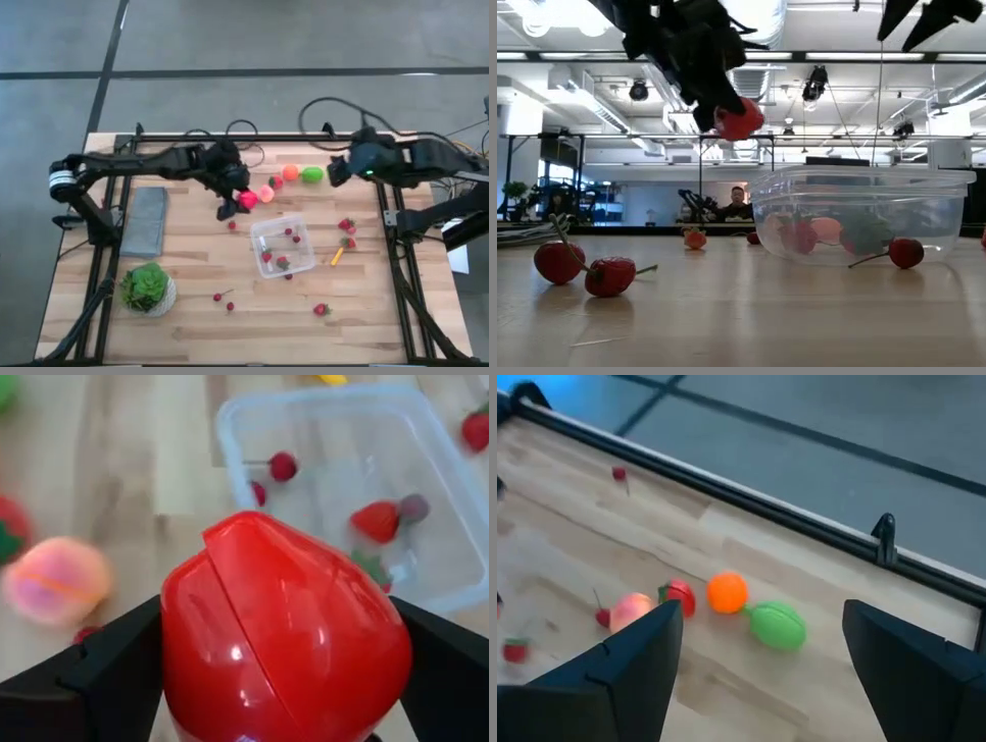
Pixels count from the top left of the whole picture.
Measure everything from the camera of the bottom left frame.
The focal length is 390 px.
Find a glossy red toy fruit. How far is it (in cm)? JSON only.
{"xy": [285, 638], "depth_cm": 7.8}
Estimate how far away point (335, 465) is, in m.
0.34
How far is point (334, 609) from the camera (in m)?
0.08
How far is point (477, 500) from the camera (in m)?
0.27
